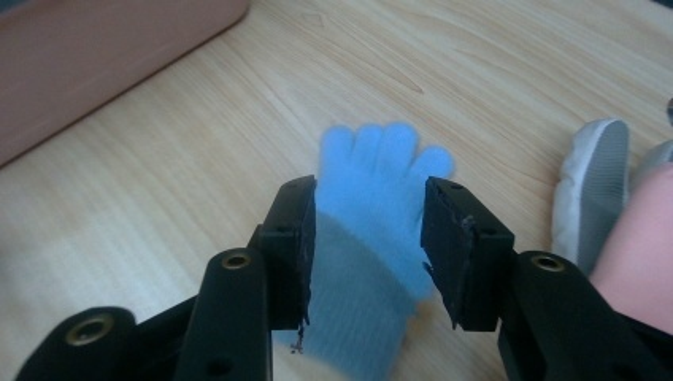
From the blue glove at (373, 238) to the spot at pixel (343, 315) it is 0.039 m.
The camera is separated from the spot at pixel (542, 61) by 0.232 m.
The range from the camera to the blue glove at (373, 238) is 0.168 m.
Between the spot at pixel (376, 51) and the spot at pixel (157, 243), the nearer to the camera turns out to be the spot at pixel (157, 243).
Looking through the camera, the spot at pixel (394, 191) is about 0.181 m away.
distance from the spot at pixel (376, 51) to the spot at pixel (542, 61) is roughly 0.112 m
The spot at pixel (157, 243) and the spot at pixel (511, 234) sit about 0.170 m from each other.
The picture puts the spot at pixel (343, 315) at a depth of 0.151 m.
